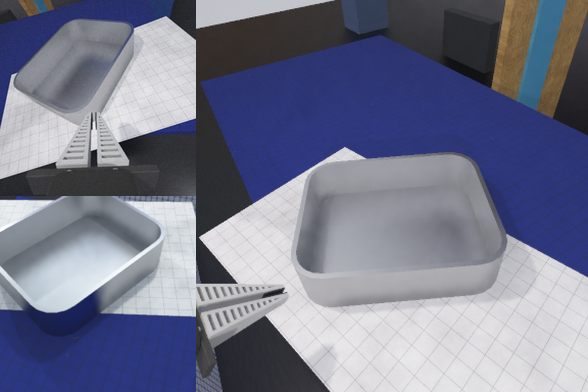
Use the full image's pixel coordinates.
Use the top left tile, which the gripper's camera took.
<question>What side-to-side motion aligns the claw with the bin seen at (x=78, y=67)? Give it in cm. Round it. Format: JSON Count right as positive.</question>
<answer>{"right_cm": -5}</answer>
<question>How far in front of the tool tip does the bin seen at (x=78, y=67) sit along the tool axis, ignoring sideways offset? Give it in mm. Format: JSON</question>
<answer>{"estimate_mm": 253}</answer>
